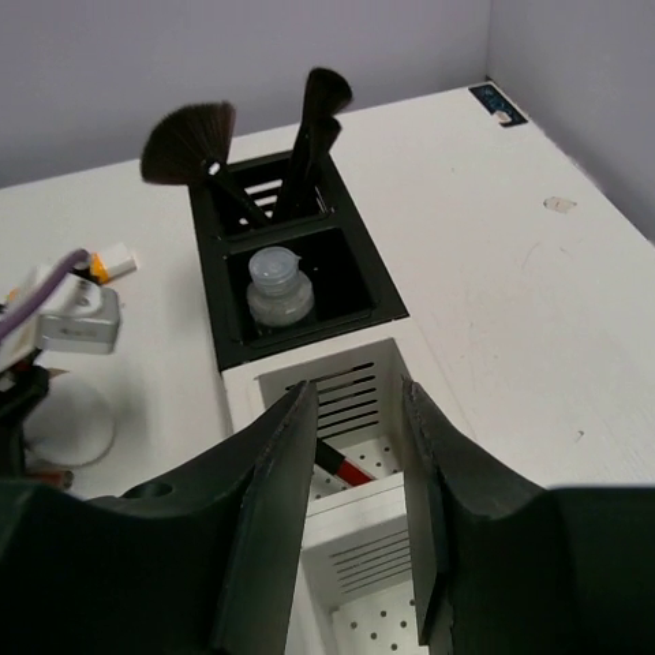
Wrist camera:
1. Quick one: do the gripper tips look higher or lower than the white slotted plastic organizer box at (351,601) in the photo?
Higher.
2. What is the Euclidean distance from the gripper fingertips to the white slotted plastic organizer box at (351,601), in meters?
~0.202 meters.
